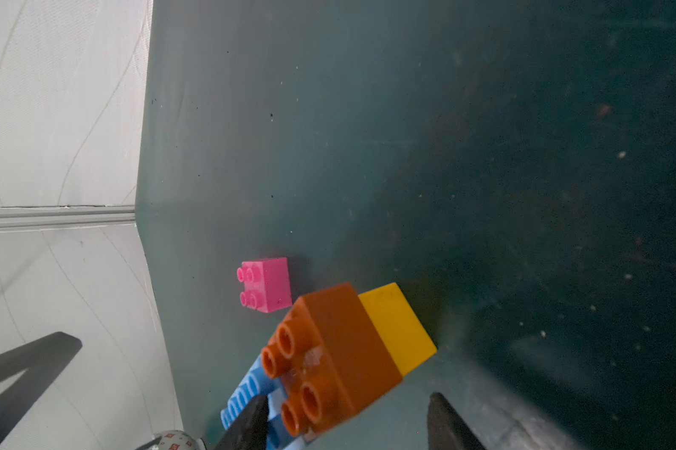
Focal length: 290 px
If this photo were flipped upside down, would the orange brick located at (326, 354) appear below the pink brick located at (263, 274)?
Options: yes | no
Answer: no
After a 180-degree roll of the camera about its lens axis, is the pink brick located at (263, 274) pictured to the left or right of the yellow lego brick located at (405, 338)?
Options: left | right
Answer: right
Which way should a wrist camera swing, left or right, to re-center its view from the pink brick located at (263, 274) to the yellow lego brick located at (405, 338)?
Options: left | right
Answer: right
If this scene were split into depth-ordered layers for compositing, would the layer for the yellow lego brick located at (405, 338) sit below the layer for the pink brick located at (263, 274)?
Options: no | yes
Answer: no
